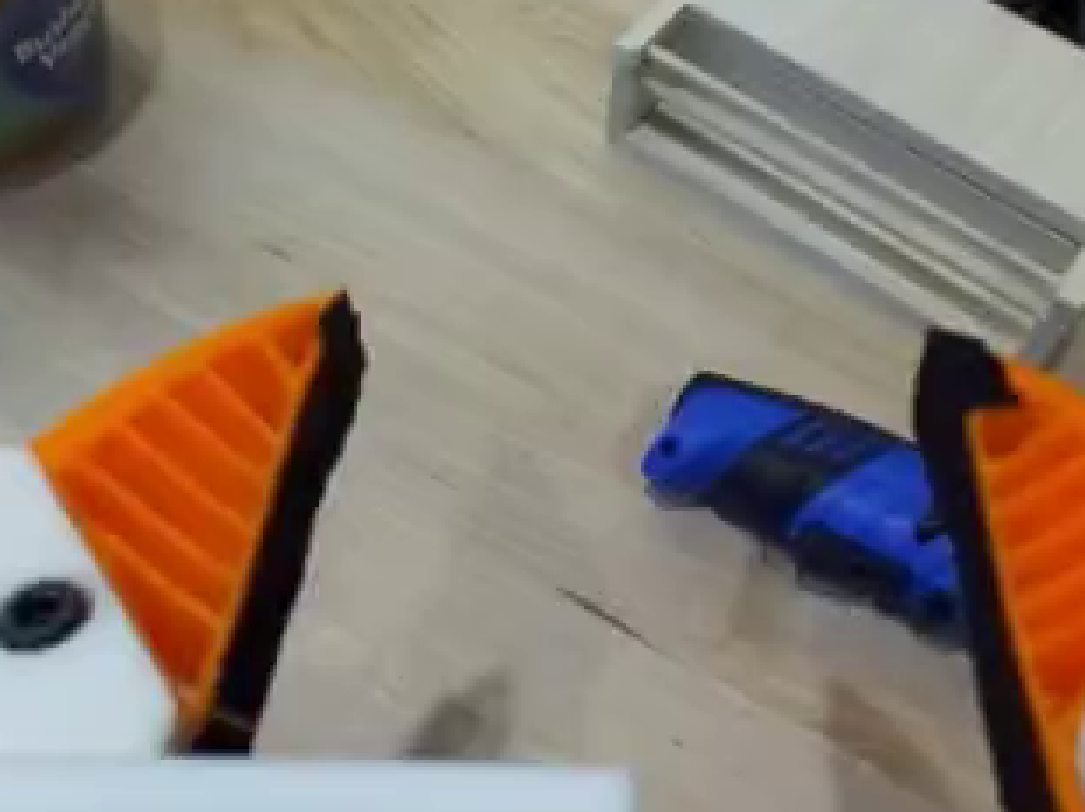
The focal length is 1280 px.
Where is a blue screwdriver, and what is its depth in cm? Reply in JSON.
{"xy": [810, 481], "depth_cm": 39.0}
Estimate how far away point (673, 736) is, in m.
0.379
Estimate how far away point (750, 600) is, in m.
0.404
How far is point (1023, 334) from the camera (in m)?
0.449
